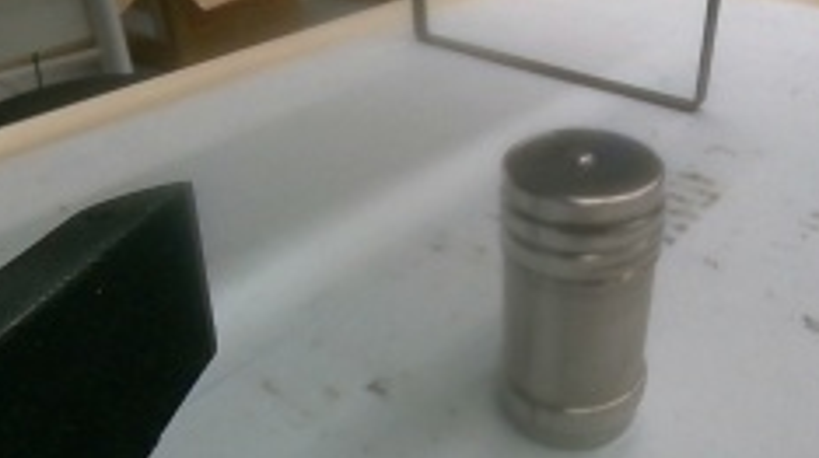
Operator: Next: overall length of the canister seen at (579,291). A rough figure will do.
Robot: 0.09 metres
